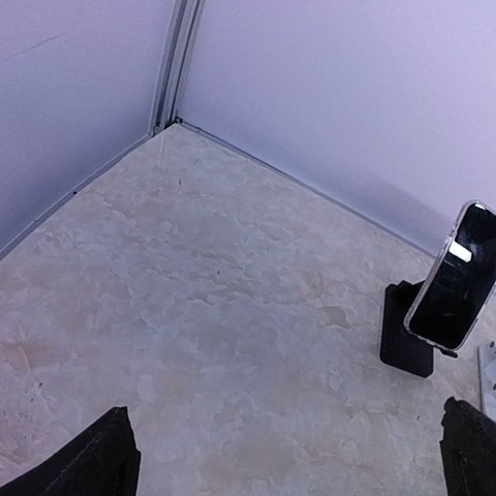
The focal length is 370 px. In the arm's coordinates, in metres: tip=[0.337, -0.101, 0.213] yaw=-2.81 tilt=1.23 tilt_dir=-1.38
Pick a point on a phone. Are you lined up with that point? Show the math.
Phone: at (465, 273)
Where the gripper would land, going straight down: (189, 485)
Offset right in the picture: about 0.228 m
Offset up in the picture: about 0.182 m
Picture right, in the arm's axes = (cos(yaw), sin(yaw)) = (cos(-2.81), sin(-2.81)) = (-0.946, -0.326)
Picture up, in the arm's axes = (-sin(yaw), cos(yaw)) = (0.326, -0.946)
Move = offset right * picture right + offset up * picture up = 0.228 * (-0.946, -0.326) + 0.182 * (0.326, -0.946) = (-0.156, -0.246) m
Goal = tip + move = (0.337, -0.101) + (-0.156, -0.246) = (0.181, -0.347) m
Distance to move = sqrt((-0.156)^2 + (-0.246)^2) = 0.291 m
Lined up (within 0.02 m)? 0.291 >= 0.02, so no
